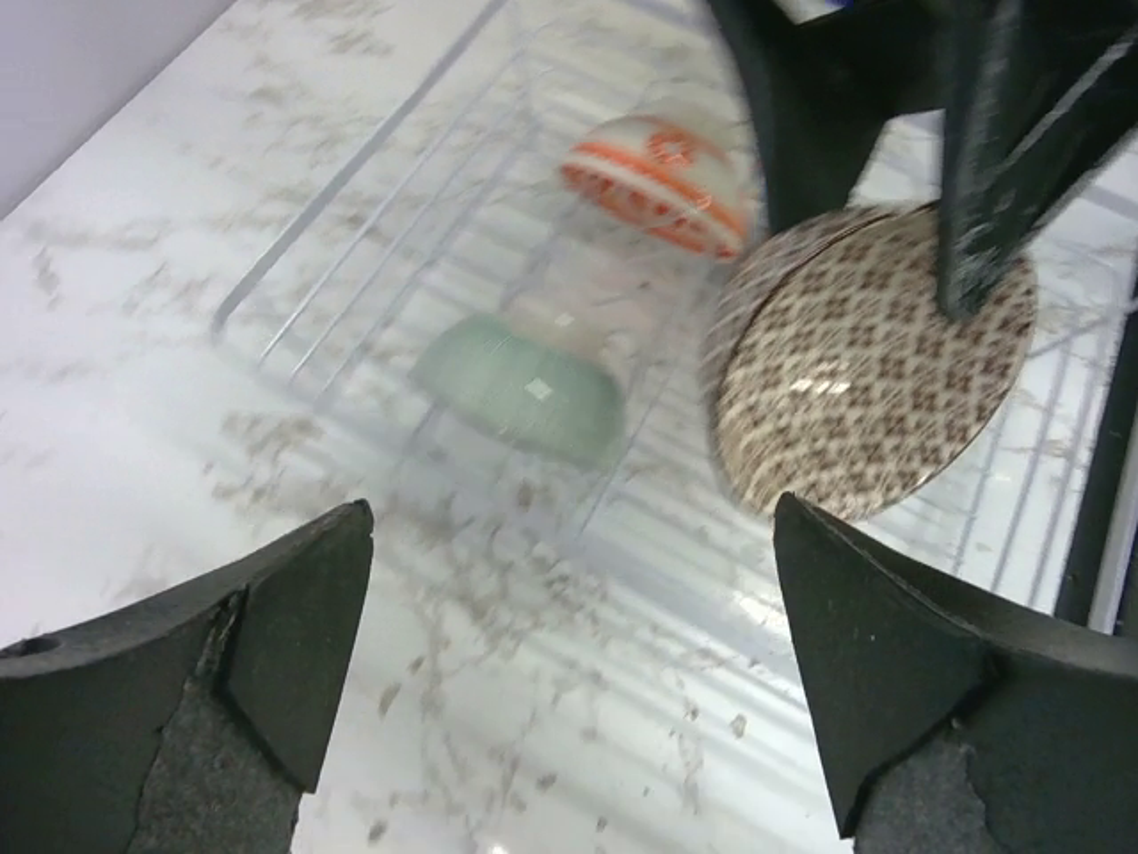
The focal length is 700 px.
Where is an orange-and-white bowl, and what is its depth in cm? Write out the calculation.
Location: (662, 173)
Edges: (590, 131), (743, 202)
Apparent size = √((743 − 590)² + (202 − 131)²) = 169 px
Real size ≈ 8.8 cm
Depth = focal length × real size ÷ apparent size = 700 × 8.8 ÷ 169 = 36.4 cm
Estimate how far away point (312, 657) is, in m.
0.115
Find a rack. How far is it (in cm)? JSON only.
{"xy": [456, 212], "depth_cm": 47.8}
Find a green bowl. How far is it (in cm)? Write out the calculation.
Location: (536, 395)
Edges: (429, 345), (623, 438)
Apparent size = √((623 − 429)² + (438 − 345)²) = 215 px
Real size ≈ 9.9 cm
Depth = focal length × real size ÷ apparent size = 700 × 9.9 ÷ 215 = 32.2 cm
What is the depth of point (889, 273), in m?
0.193
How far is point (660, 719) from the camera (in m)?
0.363
